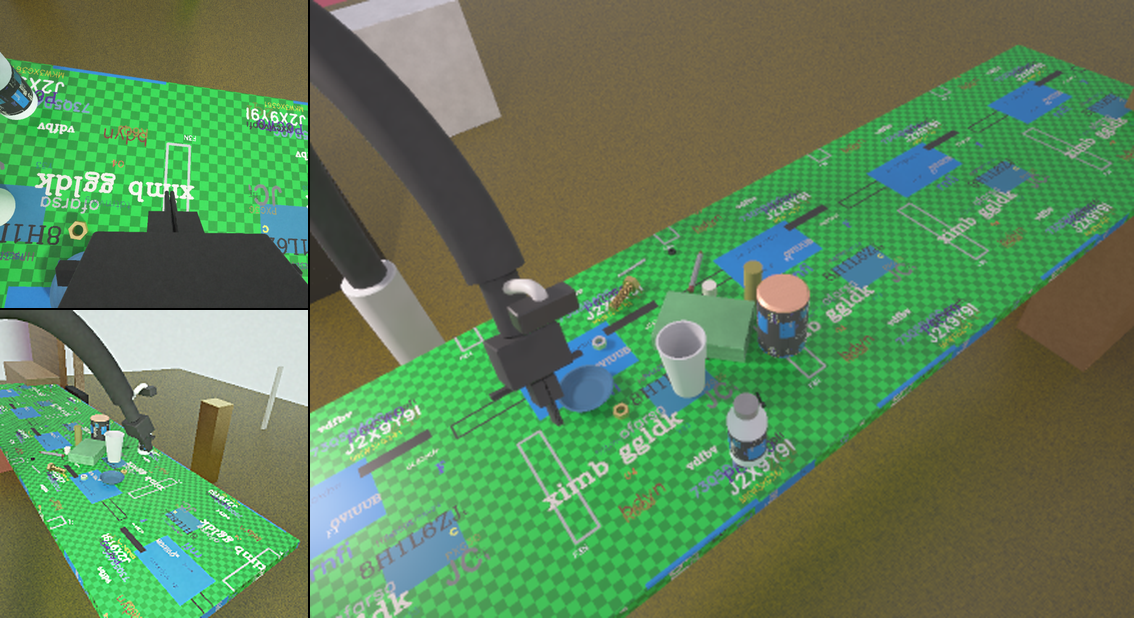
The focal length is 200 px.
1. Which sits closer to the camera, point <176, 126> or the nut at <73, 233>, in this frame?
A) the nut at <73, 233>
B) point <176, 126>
A) the nut at <73, 233>
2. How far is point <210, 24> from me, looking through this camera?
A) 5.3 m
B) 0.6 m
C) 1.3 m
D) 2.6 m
C) 1.3 m
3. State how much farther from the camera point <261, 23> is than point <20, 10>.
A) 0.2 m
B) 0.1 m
A) 0.2 m
